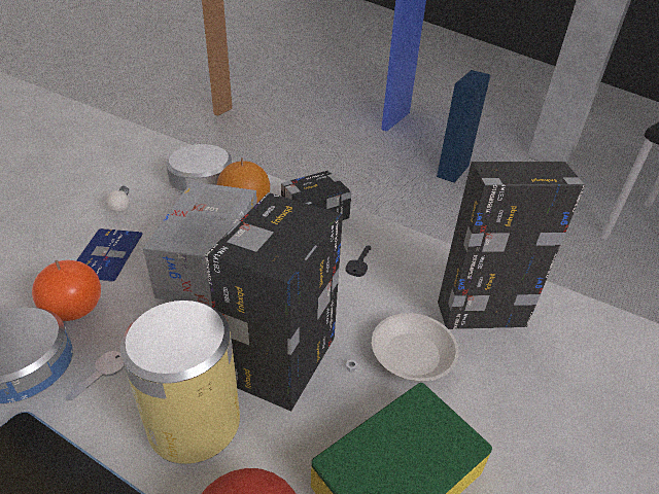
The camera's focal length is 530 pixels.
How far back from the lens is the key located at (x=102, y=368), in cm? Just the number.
46.8
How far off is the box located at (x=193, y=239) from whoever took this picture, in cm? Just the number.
51.2
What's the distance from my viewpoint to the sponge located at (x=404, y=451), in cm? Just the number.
38.1
